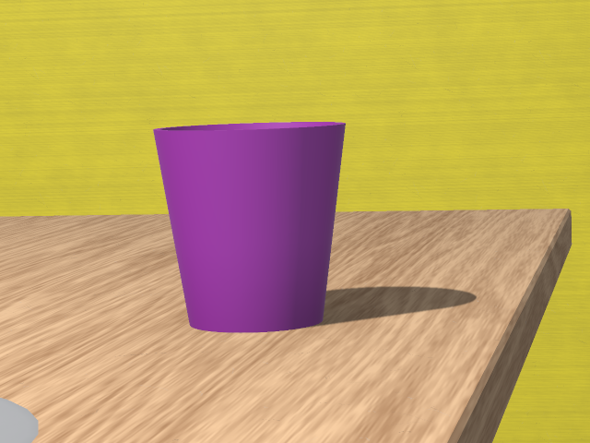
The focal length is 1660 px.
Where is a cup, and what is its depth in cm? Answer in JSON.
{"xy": [253, 220], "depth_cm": 71.2}
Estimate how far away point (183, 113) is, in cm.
328.5
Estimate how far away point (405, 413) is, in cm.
54.6
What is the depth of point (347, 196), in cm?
327.0
